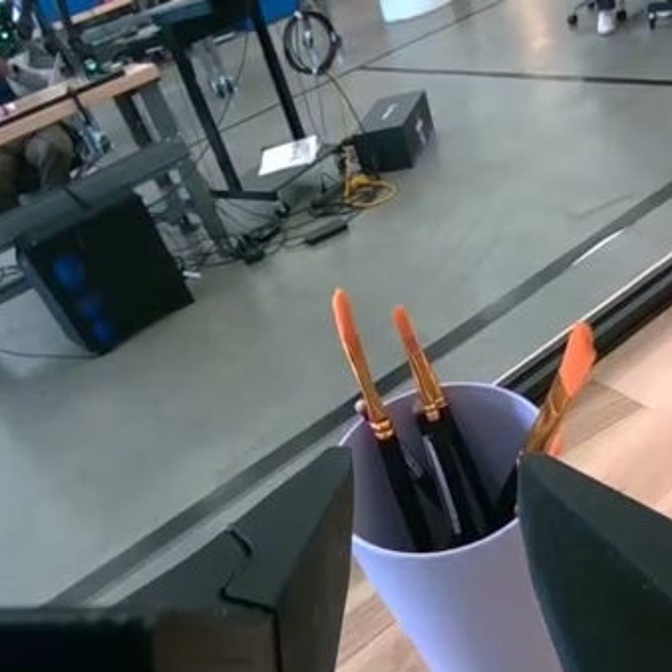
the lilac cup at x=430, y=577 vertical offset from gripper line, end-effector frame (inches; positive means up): -2.7
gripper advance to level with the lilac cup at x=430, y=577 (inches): 2.4
